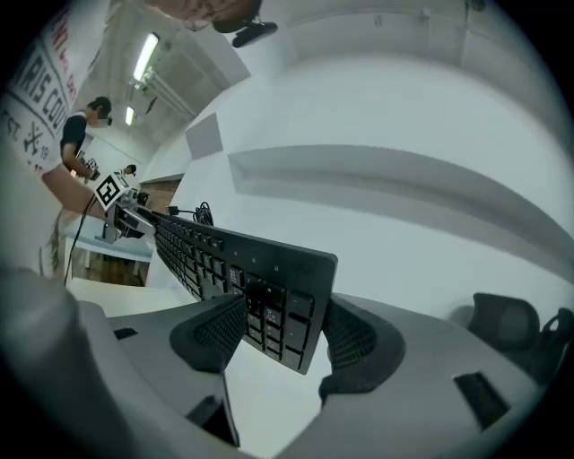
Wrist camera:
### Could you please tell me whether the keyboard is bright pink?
No, the keyboard is black.

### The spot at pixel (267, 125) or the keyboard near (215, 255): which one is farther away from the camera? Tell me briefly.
Probably the spot at pixel (267, 125).

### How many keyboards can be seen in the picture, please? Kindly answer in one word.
One

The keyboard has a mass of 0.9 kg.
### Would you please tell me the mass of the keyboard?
0.9 kg

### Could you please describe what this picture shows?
A gripper with two black ridged fingers holds a black keyboard above a white surface in a bright room, with people and a black chair in the background.

